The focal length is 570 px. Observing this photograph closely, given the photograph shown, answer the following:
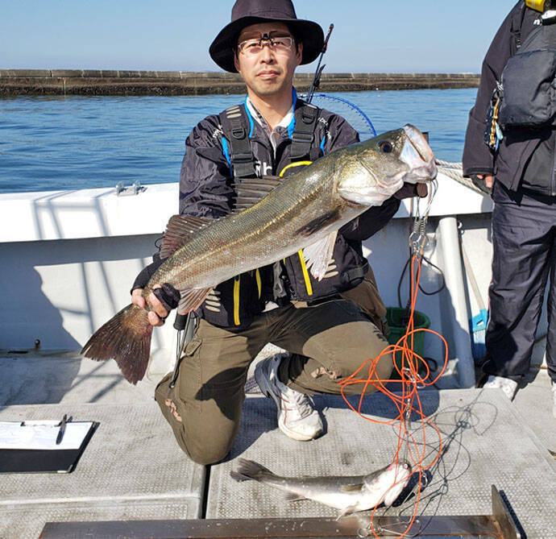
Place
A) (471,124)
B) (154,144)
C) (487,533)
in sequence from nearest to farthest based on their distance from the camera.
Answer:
(487,533)
(471,124)
(154,144)

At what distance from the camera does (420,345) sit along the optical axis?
16.0 feet

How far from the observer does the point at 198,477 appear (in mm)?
3037

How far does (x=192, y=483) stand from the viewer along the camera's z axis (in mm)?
2988

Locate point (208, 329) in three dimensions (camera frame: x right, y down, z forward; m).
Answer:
(-0.44, 0.38, 3.54)

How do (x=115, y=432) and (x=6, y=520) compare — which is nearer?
(x=6, y=520)

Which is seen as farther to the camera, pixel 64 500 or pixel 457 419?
pixel 457 419

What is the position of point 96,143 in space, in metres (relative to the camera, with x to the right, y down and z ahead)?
(-5.35, -3.73, 16.67)

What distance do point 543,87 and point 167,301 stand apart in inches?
115

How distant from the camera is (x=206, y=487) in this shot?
300 cm

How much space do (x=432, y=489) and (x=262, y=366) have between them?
1375 mm

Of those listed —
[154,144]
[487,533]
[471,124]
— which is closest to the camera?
[487,533]

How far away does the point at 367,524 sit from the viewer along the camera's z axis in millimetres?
2621

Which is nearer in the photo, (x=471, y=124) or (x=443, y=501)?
(x=443, y=501)

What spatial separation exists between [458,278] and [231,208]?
261 centimetres

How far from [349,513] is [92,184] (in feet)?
33.0

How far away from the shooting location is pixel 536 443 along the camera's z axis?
3.26 meters

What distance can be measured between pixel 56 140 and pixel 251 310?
15.5 metres

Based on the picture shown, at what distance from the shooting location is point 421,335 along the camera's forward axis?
4906 mm

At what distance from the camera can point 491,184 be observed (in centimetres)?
447

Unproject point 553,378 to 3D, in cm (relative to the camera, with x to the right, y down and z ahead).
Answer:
(217, 86, 446)

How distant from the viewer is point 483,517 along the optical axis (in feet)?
8.59

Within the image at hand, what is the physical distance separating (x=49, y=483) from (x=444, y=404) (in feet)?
7.95
